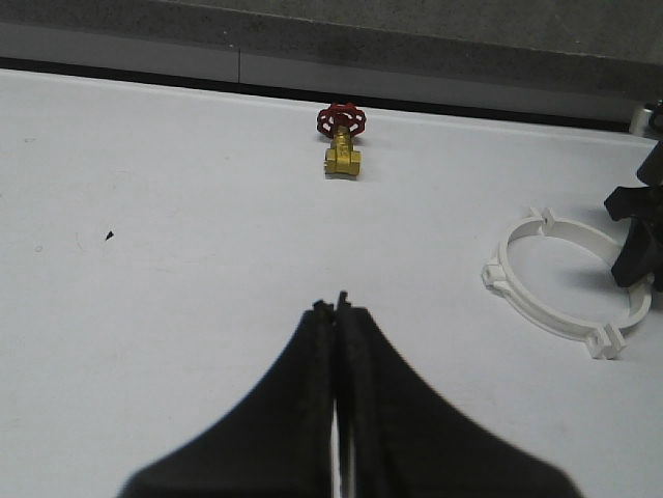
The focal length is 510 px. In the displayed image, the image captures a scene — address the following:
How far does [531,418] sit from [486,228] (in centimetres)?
18.5

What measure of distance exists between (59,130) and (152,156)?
0.096 meters

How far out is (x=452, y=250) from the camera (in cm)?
46.2

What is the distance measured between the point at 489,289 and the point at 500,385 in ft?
0.289

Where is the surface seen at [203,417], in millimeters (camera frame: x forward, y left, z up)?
(328, 83, -123)

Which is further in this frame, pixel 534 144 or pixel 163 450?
pixel 534 144

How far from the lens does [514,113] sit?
623mm

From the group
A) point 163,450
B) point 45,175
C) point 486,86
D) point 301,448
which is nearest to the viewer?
point 301,448

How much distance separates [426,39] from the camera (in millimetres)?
546

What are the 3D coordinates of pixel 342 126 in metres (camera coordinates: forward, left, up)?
(0.528, -0.010, 0.104)

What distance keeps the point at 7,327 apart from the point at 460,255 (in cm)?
35.7

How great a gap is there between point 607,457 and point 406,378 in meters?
0.335

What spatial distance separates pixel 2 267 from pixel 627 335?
49.4 centimetres

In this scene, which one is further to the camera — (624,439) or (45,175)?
(45,175)

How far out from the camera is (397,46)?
1.808 feet

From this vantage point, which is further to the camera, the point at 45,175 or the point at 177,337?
the point at 45,175

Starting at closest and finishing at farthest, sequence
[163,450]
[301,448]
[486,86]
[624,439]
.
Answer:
1. [301,448]
2. [163,450]
3. [624,439]
4. [486,86]

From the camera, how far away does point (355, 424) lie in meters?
0.081

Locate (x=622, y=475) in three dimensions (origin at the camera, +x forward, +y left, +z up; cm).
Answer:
(33.8, -19.2, -16.5)

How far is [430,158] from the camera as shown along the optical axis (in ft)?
1.810

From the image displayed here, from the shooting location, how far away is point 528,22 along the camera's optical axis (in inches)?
22.07

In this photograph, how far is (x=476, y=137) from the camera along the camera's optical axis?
0.589 m

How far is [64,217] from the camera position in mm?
425
